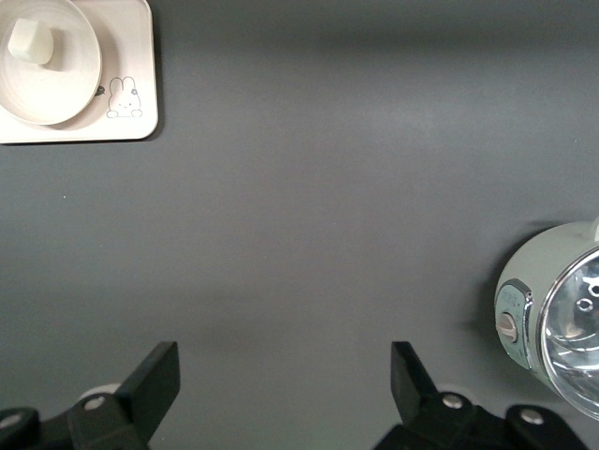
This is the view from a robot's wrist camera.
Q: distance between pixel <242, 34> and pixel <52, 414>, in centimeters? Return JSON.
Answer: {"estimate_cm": 74.1}
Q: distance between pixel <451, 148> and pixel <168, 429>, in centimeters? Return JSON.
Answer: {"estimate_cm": 68.0}
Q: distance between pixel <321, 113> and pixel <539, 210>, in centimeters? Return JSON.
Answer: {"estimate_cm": 36.8}
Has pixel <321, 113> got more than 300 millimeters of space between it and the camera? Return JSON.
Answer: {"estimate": true}
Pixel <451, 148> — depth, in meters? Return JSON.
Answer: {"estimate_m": 0.552}
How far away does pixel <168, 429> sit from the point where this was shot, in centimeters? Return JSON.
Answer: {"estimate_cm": 64.4}
